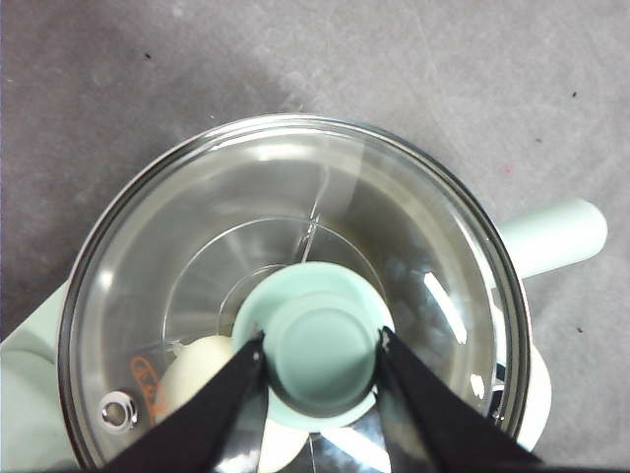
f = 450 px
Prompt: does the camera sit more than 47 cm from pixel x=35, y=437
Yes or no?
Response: No

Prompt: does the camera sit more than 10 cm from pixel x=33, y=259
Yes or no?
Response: Yes

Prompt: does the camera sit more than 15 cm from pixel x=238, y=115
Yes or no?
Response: Yes

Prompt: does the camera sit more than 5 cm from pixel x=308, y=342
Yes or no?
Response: Yes

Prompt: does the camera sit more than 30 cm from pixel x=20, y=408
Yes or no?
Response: No

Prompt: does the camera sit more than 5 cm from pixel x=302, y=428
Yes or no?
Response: Yes

